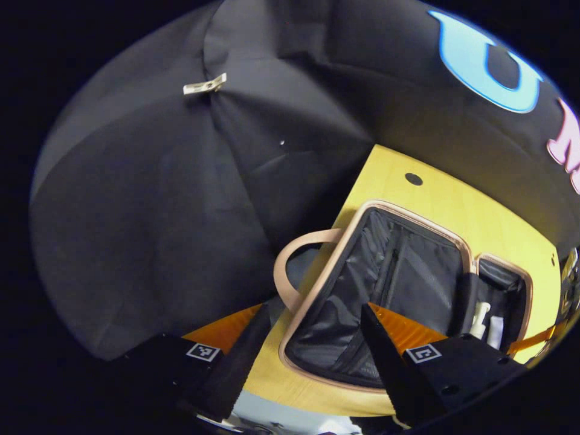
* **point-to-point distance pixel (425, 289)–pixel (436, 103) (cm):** 45.2
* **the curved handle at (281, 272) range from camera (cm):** 24.3
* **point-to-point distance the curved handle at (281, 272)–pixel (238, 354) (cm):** 17.2
